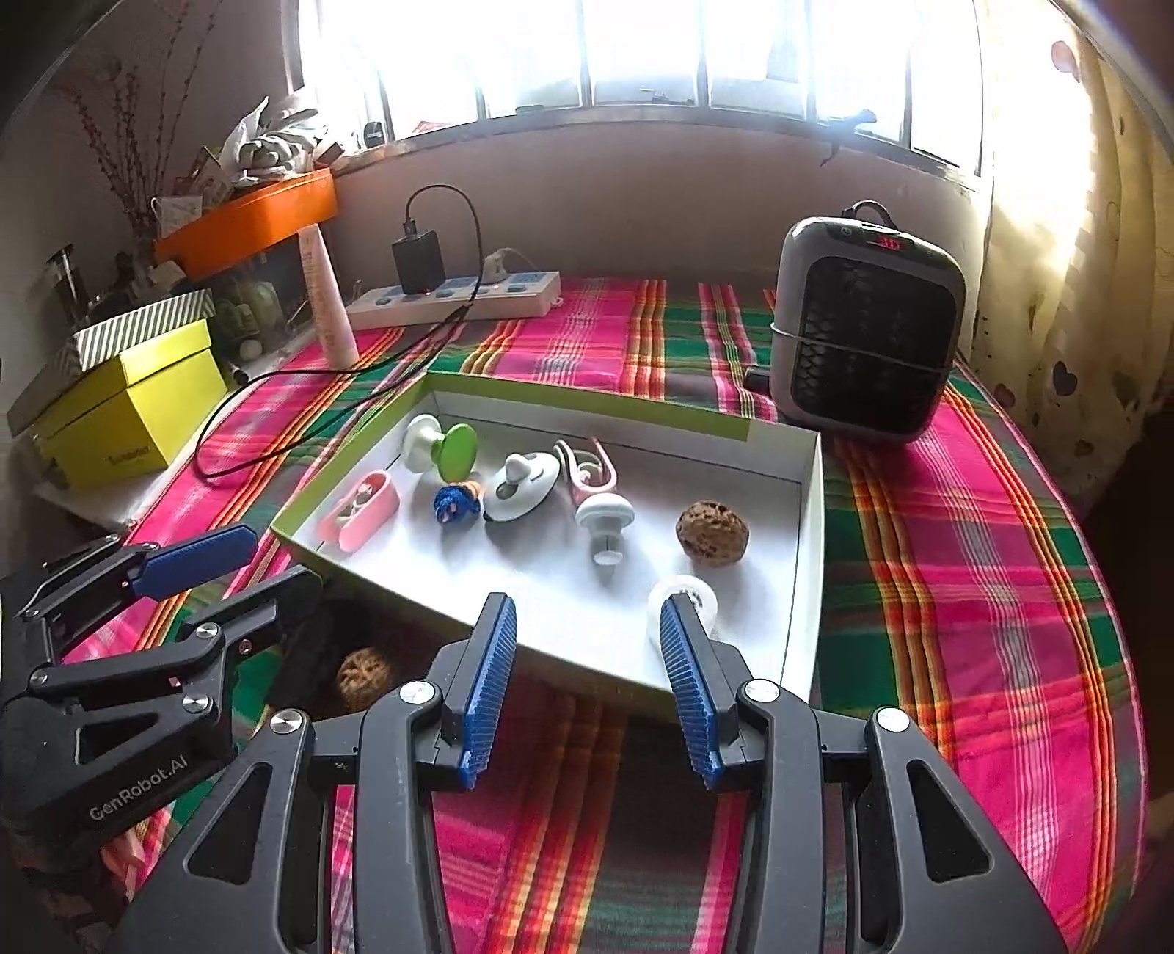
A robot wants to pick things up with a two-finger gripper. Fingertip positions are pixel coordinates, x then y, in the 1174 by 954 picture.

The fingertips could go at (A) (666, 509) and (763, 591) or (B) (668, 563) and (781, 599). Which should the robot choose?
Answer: A

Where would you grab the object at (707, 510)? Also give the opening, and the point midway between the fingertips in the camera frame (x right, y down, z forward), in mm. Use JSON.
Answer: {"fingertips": [[657, 530], [762, 568]], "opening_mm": 52, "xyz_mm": [57, 26, 198]}

